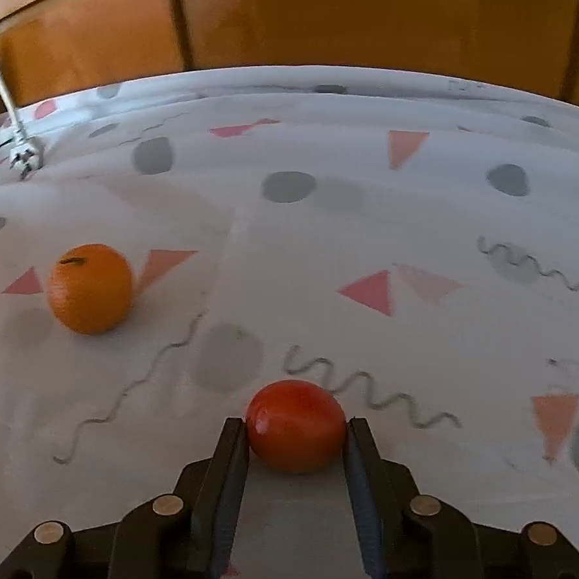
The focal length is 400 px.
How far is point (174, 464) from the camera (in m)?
0.124
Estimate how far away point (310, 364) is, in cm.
15.0
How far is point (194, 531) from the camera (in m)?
0.072
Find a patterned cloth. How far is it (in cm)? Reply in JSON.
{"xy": [498, 325], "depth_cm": 15.6}
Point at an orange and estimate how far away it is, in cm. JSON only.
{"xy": [90, 287], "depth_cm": 14.4}
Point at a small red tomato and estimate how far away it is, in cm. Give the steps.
Position in the image: (295, 425)
Edges: (247, 426), (345, 426)
Span in the image = 345 - 247 = 98 px
Physical span ≈ 2.9 cm
Distance from the camera = focal length × physical span / span in the image = 400 × 2.9 / 98 = 11.8 cm
